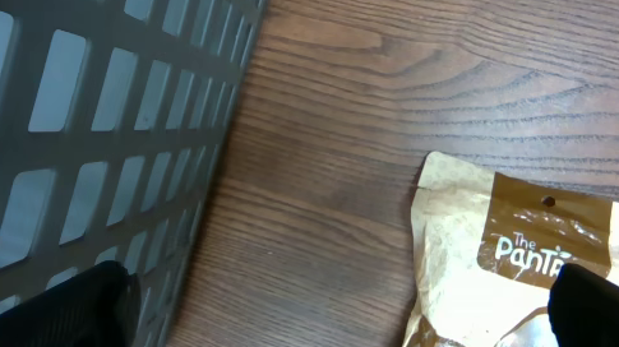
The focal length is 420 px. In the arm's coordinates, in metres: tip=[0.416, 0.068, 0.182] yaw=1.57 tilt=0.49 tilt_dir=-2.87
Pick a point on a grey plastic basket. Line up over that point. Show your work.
Grey plastic basket: pixel (92, 5)
Where the gripper would land: (368, 195)
Offset right in the image ≈ -0.077 m
Offset up in the image ≈ 0.075 m
Image right, in the arm's axes = (cos(yaw), sin(yaw)) = (cos(1.57), sin(1.57)) = (0.001, 1.000)
Image up, in the arm's axes = (-sin(yaw), cos(yaw)) = (-1.000, 0.001)
Move = offset right · image right + offset up · image up = -0.077 · (0.001, 1.000) + 0.075 · (-1.000, 0.001) = (-0.075, -0.077) m
Target = tip + move = (0.416, 0.068) + (-0.075, -0.077) = (0.341, -0.009) m
Distance to move = √((-0.075)² + (-0.077)²) = 0.107 m
Lined up before moving (within 0.02 m)? 0.107 ≥ 0.02, so no
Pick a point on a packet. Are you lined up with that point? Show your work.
Packet: pixel (500, 228)
Where the gripper would land: (368, 195)
Offset right in the image ≈ 0.079 m
Offset up in the image ≈ -0.014 m
Image right, in the arm's axes = (cos(yaw), sin(yaw)) = (cos(1.57), sin(1.57)) = (0.001, 1.000)
Image up, in the arm's axes = (-sin(yaw), cos(yaw)) = (-1.000, 0.001)
Move = offset right · image right + offset up · image up = 0.079 · (0.001, 1.000) + (-0.014) · (-1.000, 0.001) = (0.014, 0.079) m
Target = tip + move = (0.416, 0.068) + (0.014, 0.079) = (0.430, 0.147) m
Distance to move = √(0.014² + 0.079²) = 0.080 m
Lined up (within 0.02 m)? 0.080 ≥ 0.02, so no
